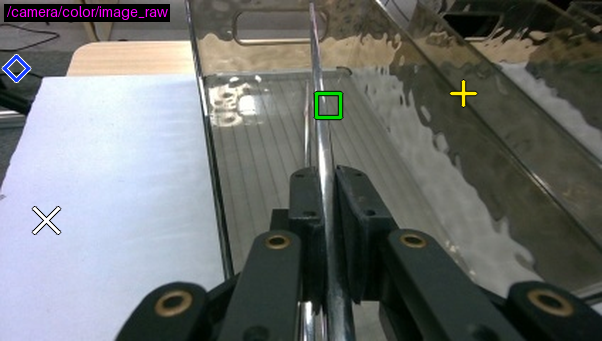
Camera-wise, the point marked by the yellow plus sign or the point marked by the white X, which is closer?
the point marked by the white X

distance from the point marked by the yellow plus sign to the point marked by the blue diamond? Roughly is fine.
1.86 meters

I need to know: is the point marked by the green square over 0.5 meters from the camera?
nope

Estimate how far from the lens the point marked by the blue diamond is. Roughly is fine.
1.38 meters

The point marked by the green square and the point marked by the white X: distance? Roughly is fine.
0.22 meters

